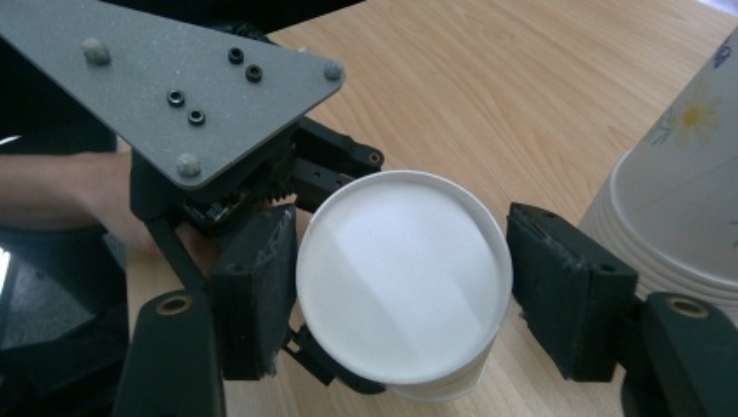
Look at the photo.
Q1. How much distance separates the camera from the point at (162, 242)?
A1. 5.6 inches

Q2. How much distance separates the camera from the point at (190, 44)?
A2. 4.5 inches

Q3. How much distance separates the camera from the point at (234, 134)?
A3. 4.5 inches

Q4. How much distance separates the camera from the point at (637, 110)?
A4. 12.4 inches

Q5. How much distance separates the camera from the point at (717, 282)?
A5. 5.0 inches

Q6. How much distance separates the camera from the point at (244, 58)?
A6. 4.6 inches

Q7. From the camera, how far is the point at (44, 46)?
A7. 4.1 inches

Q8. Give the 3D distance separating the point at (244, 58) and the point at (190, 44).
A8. 0.6 inches

